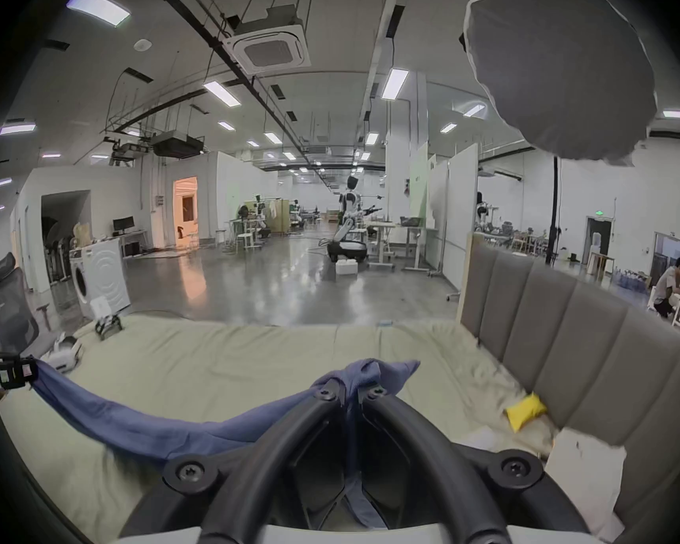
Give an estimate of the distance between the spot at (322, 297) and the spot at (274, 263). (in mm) ~1899 millimeters
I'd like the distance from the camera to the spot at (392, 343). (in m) ~0.76 meters
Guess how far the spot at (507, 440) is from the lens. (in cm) ~31 centimeters
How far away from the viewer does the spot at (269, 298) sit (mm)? ~2522 millimeters
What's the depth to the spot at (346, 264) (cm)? ~339 centimeters
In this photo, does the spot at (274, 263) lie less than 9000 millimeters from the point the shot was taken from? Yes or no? Yes
